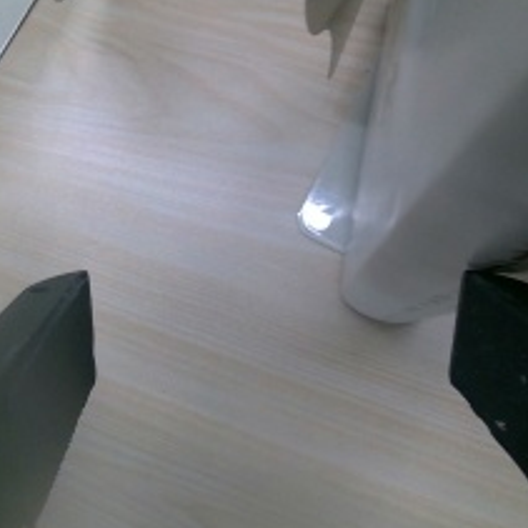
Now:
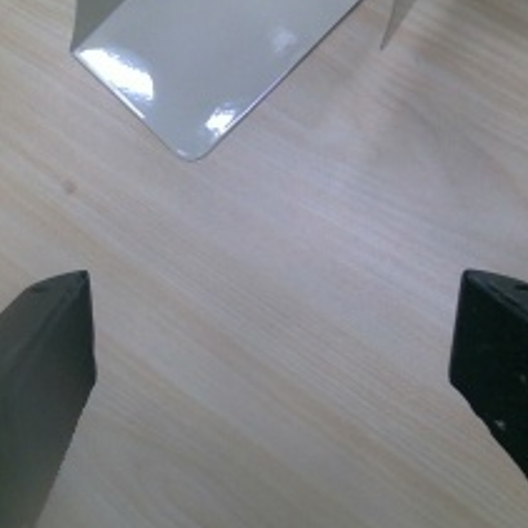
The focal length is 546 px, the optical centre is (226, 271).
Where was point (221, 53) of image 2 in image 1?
out of view
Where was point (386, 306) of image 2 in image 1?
[124, 210]
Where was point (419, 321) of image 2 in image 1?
[152, 215]
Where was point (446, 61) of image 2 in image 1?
[131, 1]
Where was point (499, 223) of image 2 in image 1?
[198, 119]
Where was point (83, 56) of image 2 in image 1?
out of view
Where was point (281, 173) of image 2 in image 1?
[19, 127]
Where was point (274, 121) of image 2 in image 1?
[5, 86]
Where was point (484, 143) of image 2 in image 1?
[173, 59]
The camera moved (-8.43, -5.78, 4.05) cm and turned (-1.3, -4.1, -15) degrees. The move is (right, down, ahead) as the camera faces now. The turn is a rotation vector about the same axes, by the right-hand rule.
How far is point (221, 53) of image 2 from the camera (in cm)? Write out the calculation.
Match in image 1: out of view, so can't triangulate
Estimated depth ≈ 24.5 cm
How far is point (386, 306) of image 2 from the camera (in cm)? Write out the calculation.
Match in image 1: (124, 210)
Lens distortion: small
Without the rotation = (124, 210) rotated by (1.3, 4.1, 15) degrees = (184, 179)
Parallax in x = 184 − 386 = -202 px
Pixels from centre = 184 − 226 = -42 px
Depth = (focal length × move right − pixels from centre × move ahead) ÷ parallax = (546 × (-8.43) − (-42) × 4.05) ÷ (-202) = (-4602.78 − (-170.1)) ÷ (-202) = -4432.68 ÷ (-202) = 21.9 cm
